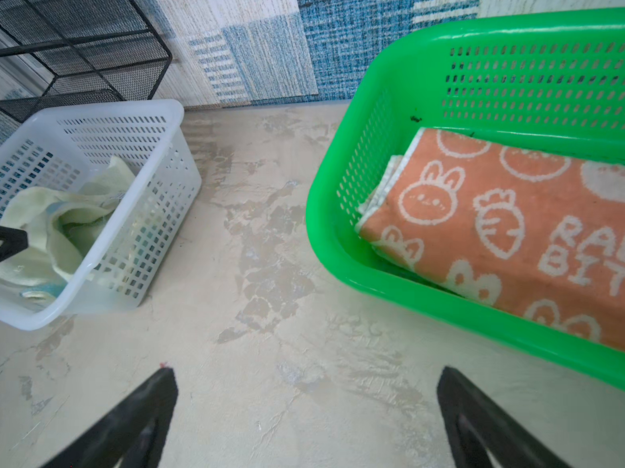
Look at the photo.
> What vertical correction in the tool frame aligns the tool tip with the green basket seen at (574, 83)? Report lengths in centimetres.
Move 9.2 cm up.
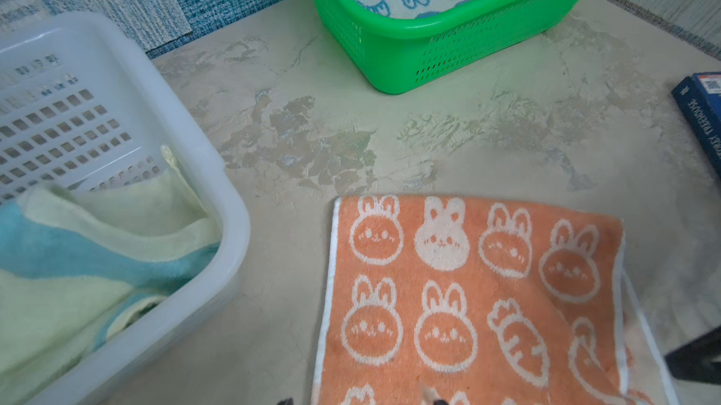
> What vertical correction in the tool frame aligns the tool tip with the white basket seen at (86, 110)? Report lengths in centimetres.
Move 6.7 cm up.
